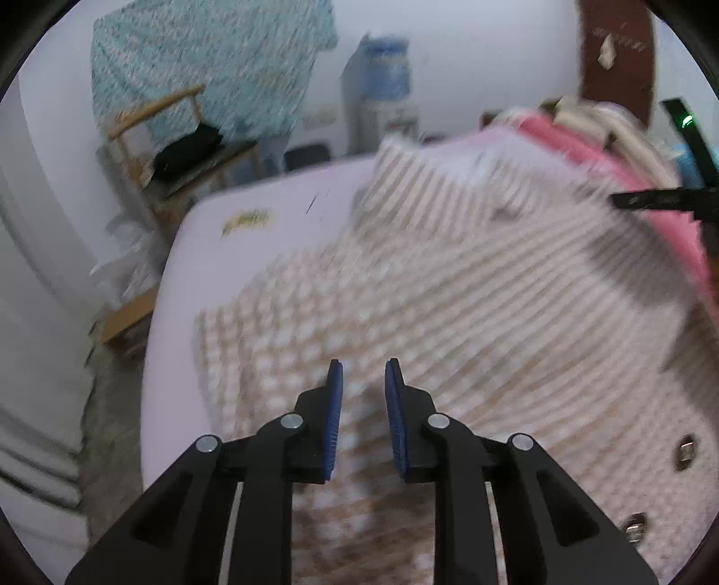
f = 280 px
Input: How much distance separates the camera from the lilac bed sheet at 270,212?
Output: Maybe 29.1 cm.
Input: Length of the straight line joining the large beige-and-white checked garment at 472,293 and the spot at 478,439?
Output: Best guess: 10.2 cm.
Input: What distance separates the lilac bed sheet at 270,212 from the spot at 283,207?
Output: Approximately 1.7 cm.
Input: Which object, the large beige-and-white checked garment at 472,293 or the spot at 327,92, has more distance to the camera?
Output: The spot at 327,92 is the farther one.
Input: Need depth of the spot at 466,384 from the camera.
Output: That's 12.4 cm.
